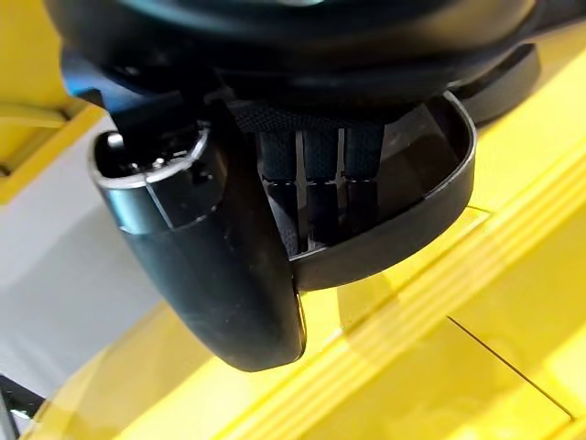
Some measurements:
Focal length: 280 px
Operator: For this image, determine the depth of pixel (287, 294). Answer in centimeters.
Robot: 7.8 cm
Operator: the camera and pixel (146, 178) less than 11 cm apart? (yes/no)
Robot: yes
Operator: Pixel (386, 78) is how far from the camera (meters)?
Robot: 0.050 m
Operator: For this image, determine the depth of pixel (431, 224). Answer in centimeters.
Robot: 9.0 cm
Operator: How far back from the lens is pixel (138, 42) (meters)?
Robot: 0.043 m
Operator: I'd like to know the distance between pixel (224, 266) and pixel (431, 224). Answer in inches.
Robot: 2.6 in
